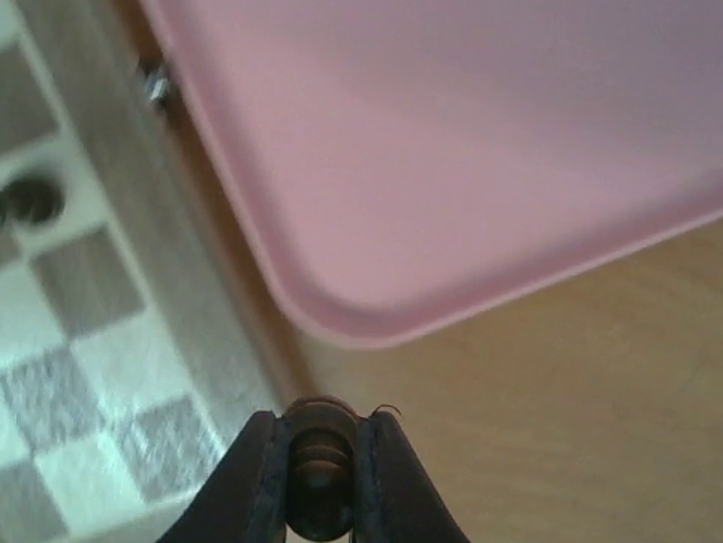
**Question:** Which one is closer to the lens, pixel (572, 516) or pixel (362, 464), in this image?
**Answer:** pixel (362, 464)

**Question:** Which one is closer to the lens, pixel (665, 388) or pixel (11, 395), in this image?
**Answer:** pixel (11, 395)

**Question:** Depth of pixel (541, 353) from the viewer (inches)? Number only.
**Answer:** 8.4

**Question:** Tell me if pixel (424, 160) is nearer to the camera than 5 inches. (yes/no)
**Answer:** No

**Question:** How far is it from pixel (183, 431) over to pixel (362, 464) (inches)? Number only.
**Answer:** 5.3

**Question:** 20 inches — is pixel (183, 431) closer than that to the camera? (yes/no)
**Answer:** Yes

